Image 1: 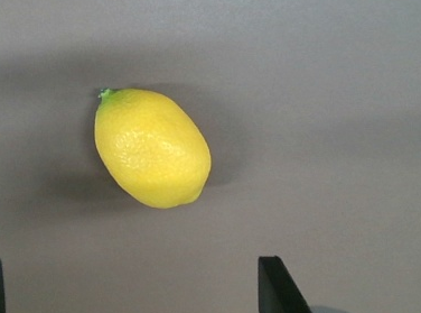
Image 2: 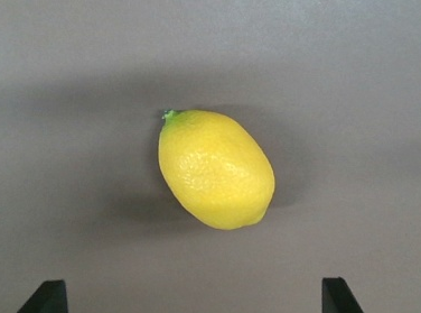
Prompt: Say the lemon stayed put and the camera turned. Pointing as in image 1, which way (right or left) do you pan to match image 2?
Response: left

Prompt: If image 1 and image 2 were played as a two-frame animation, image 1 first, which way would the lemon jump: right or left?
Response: right

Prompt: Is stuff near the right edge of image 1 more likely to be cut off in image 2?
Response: yes

